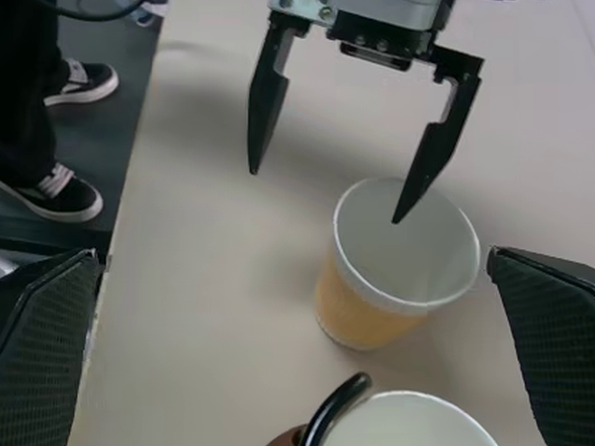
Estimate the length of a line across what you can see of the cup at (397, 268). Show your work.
Actual span ≈ 6.6 cm
Edge pixels: (329, 252), (468, 286)
Span in pixels = √((468 - 329)² + (286 - 252)²) = 143 px
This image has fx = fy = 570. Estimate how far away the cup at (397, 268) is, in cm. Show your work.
Depth = focal length · actual span / span in pixels = 570 · 6.6 / 143 = 26.3 cm
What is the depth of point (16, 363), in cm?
6.8
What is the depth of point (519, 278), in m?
0.093
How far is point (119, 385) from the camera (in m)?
0.296
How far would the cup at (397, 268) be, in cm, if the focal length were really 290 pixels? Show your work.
Depth = focal length · actual span / span in pixels = 290 · 6.6 / 143 = 13.4 cm
